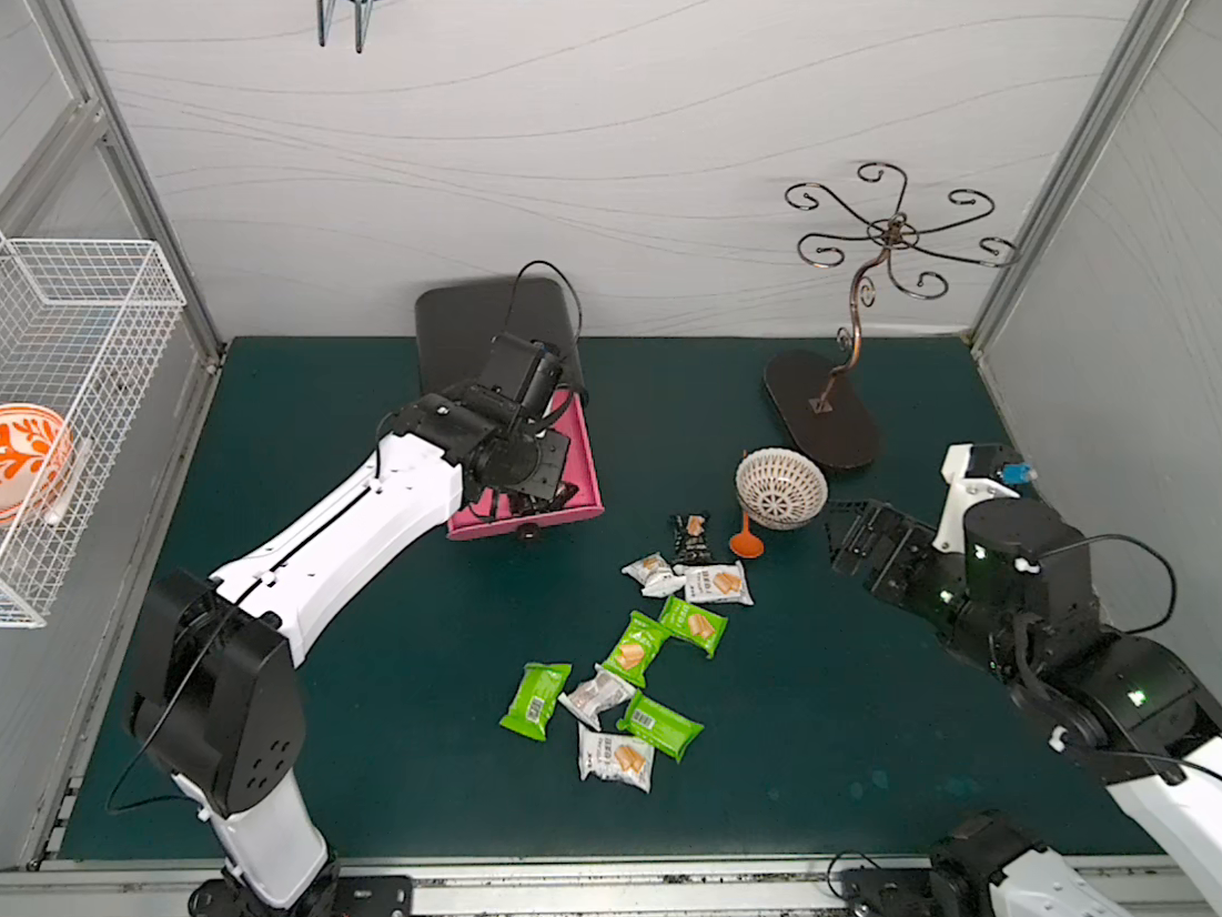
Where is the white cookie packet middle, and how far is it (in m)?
(604, 692), 0.876 m
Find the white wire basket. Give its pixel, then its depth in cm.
(6, 394), 75.5 cm
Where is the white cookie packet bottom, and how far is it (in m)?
(614, 757), 0.827 m
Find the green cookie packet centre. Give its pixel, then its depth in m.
(632, 656), 0.911 m
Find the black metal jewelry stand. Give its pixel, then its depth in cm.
(837, 434), 111.0 cm
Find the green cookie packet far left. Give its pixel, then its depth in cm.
(529, 711), 85.6 cm
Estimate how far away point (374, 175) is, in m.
1.06
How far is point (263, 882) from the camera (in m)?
0.60
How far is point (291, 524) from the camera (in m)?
0.52
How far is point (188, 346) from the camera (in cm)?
124.1
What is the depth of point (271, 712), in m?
0.46
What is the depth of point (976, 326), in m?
1.26
